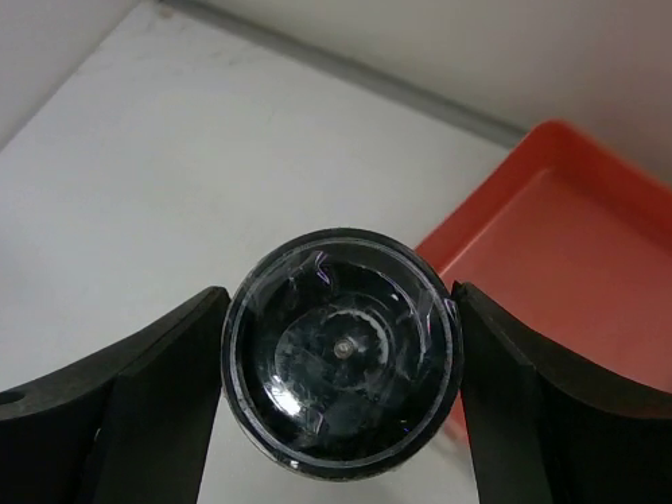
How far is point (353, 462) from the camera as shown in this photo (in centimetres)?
12.8

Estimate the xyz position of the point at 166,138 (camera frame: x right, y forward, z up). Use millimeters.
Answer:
(-171, 542, 116)

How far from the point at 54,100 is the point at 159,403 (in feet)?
2.109

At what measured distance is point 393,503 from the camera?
1.121 ft

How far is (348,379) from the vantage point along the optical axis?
13.2 cm

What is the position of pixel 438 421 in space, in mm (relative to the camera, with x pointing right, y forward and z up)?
(24, 127, -40)

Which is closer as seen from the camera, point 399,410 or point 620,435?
point 620,435

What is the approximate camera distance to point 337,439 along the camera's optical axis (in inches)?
5.11

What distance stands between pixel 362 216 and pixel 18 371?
334 millimetres

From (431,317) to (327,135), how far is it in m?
0.366

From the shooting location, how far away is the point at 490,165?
0.411m

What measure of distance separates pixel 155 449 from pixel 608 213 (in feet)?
1.154

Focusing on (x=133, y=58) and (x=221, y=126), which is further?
(x=133, y=58)

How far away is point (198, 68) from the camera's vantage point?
0.571 m

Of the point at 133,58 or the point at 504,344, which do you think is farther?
the point at 133,58

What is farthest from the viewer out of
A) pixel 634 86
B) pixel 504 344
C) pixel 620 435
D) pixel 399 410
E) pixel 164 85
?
pixel 164 85

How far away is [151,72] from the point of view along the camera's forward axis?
0.593 meters

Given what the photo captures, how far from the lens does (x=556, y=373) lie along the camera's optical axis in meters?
0.083

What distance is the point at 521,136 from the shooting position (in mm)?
419

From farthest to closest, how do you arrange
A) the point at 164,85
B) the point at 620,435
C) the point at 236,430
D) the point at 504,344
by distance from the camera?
1. the point at 164,85
2. the point at 236,430
3. the point at 504,344
4. the point at 620,435

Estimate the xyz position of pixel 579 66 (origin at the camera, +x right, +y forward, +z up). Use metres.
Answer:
(0.154, 0.323, 0.117)

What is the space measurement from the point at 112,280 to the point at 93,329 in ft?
0.147

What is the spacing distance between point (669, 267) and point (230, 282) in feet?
1.066
